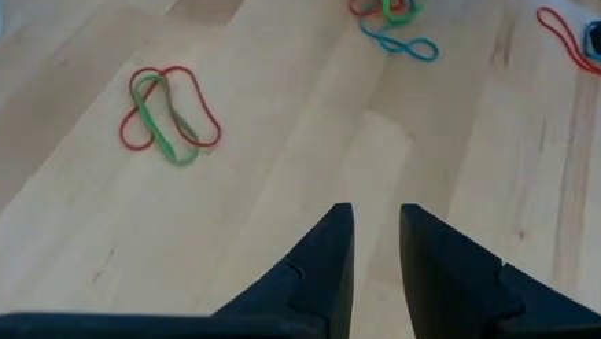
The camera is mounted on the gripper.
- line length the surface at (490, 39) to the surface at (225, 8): 0.265 metres
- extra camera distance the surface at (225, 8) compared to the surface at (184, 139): 0.053 metres
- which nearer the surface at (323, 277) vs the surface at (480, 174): the surface at (323, 277)
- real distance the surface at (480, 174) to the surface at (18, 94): 0.364 metres
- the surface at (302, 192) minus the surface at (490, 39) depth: -0.101 metres
